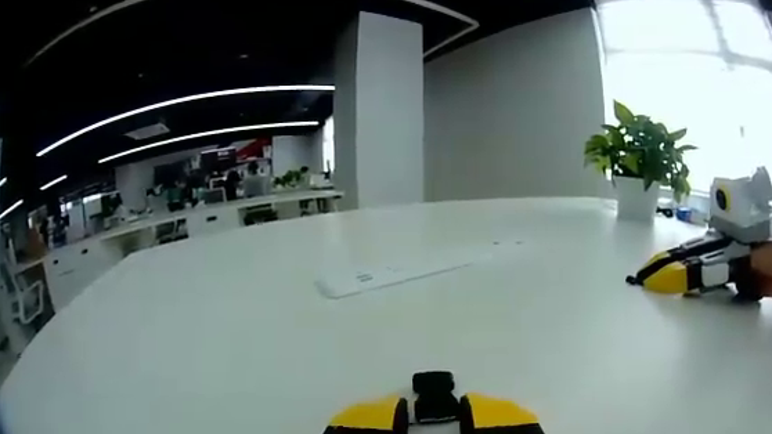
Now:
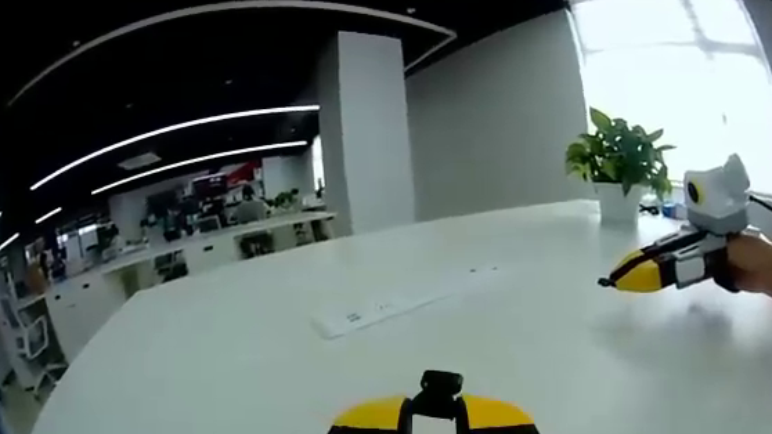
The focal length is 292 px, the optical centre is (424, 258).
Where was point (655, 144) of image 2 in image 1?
[676, 143]
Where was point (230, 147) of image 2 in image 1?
[241, 122]
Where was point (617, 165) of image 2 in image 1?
[639, 160]
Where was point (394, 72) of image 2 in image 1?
[414, 57]
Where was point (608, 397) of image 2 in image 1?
[656, 382]
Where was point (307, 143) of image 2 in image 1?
[319, 123]
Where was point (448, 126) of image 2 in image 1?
[464, 114]
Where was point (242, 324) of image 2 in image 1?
[236, 283]
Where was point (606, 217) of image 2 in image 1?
[624, 212]
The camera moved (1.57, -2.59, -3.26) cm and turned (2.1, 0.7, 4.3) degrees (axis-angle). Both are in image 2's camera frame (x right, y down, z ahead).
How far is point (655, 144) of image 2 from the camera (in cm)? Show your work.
In image 1: (676, 143)
Lens distortion: too large to triangulate
Depth by eye ≈ 58.3 cm
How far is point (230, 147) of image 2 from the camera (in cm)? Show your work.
In image 1: (241, 122)
Lens distortion: too large to triangulate
Depth by eye ≈ 406.1 cm
